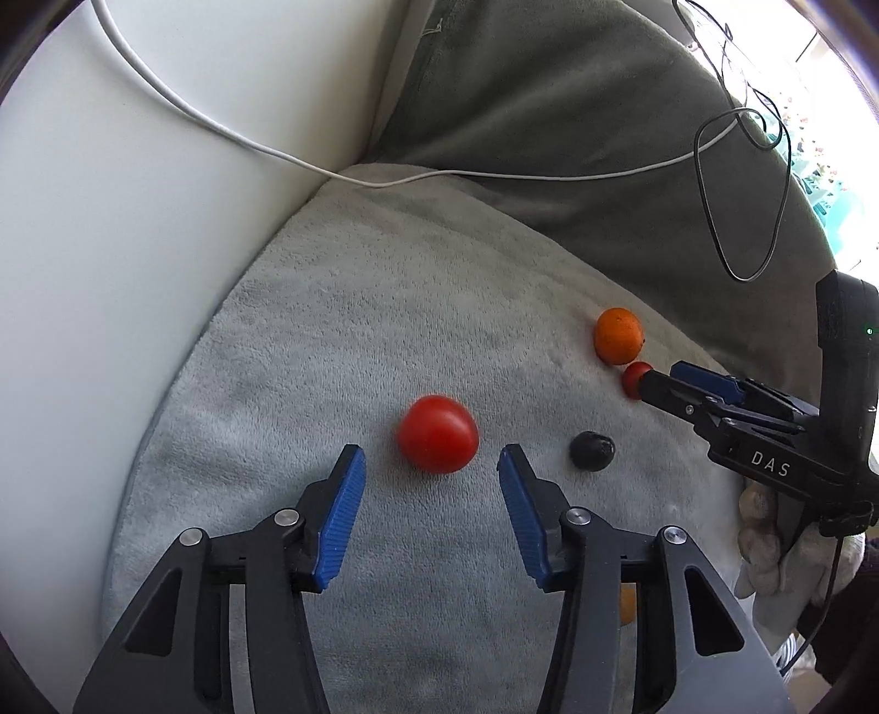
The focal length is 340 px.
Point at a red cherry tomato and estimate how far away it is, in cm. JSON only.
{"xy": [438, 435], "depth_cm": 12.6}
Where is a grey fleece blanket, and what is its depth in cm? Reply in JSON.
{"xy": [377, 301], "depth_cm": 16.5}
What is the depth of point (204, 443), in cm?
11.3
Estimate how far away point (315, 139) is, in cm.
15.4
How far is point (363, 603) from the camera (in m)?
0.108
